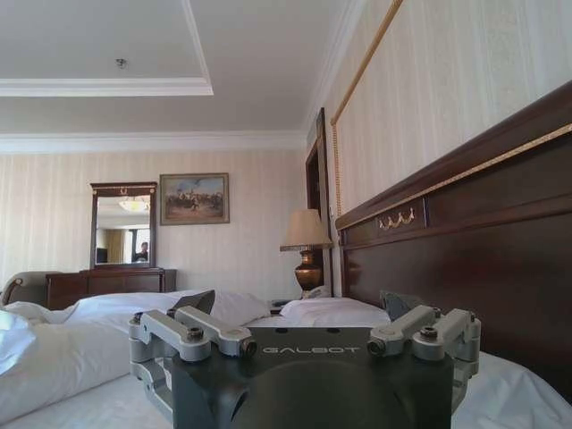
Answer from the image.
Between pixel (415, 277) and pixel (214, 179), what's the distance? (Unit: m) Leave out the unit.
3.17
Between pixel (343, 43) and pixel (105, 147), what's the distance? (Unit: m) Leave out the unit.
3.03
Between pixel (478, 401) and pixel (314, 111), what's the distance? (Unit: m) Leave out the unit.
3.18
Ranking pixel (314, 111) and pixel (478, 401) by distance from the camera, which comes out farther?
pixel (314, 111)
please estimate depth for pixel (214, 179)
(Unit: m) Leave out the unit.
4.10
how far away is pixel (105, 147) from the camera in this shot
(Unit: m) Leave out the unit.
4.06
